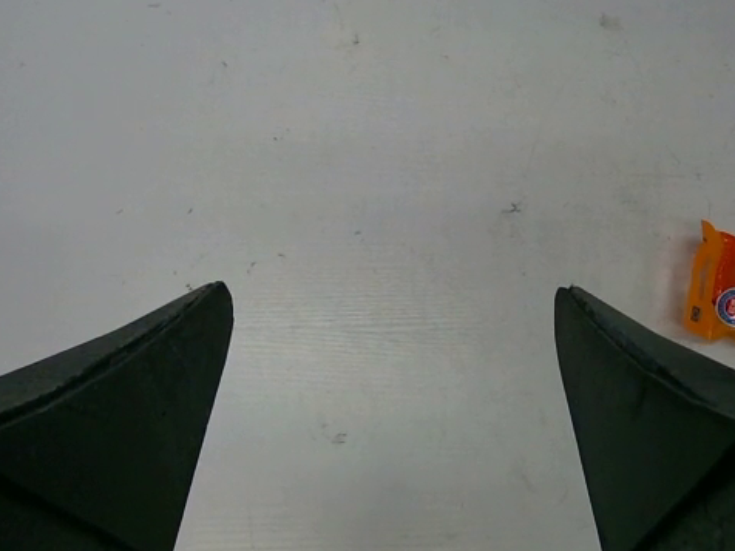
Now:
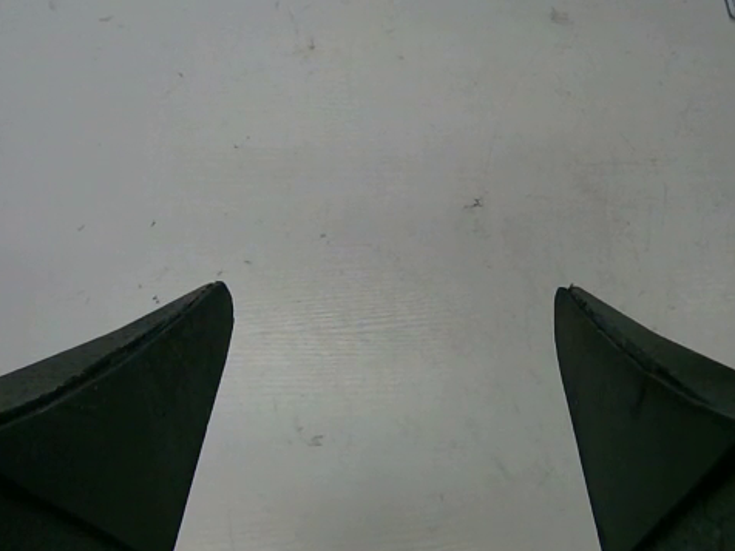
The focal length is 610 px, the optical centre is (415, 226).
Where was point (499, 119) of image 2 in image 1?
[541, 124]
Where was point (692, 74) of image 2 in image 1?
out of view
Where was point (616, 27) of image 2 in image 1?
[667, 35]
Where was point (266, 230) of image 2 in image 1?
[301, 224]
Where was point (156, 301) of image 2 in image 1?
[189, 288]
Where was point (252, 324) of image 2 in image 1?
[282, 317]
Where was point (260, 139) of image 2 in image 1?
[299, 132]
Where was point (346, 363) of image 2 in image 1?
[374, 362]
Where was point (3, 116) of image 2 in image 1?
[51, 97]
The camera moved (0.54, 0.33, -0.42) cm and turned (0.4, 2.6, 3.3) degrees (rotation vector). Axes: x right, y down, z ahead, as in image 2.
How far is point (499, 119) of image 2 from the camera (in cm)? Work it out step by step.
Same point in image 1: (541, 124)
Lens distortion: small
Corrected for the turn = (541, 124) rotated by (-0.4, -2.6, -3.3) degrees = (506, 123)
Parallax in x = 506 − 499 = 7 px, too small to triangulate
Estimated depth ≈ 44.3 cm
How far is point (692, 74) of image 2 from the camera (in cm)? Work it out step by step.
Same point in image 1: out of view, so can't triangulate
Estimated depth ≈ 46.7 cm
